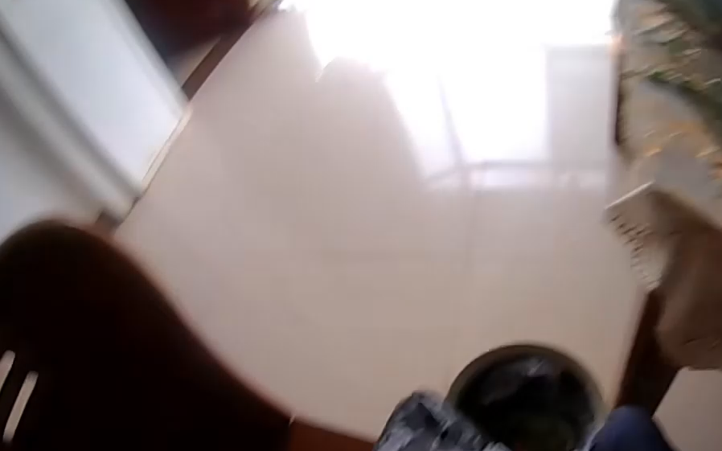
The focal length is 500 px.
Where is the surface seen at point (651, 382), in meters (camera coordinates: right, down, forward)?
(0.398, 0.207, 0.572)

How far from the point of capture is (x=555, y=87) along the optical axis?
3404 millimetres

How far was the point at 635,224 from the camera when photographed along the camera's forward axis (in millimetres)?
378

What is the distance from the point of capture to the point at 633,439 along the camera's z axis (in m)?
0.457

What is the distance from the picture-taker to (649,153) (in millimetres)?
379

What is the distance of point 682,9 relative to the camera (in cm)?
48.5

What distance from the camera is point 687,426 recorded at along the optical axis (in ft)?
2.952

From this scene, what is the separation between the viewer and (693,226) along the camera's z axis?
1.104 ft

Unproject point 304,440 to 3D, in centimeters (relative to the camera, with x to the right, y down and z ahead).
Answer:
(-8.8, 29.0, 64.2)

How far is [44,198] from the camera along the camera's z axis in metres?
1.600

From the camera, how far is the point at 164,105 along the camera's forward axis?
6.519 ft
